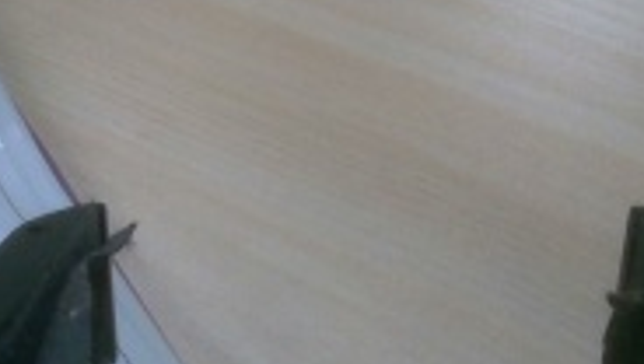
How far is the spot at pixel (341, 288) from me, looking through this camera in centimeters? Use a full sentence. Along the camera's viewing axis, the spot at pixel (341, 288) is 15.5 cm out.
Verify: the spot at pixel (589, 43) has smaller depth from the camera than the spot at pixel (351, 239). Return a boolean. false
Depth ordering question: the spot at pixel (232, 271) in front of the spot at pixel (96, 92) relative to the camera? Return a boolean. true
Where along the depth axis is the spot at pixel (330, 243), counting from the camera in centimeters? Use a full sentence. The camera sees the spot at pixel (330, 243) at a depth of 16.2 cm.
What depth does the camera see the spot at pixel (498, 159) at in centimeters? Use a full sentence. The depth of the spot at pixel (498, 159) is 17.5 cm.
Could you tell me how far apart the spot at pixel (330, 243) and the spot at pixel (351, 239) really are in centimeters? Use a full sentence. The direct distance between the spot at pixel (330, 243) and the spot at pixel (351, 239) works out to 0.5 cm.
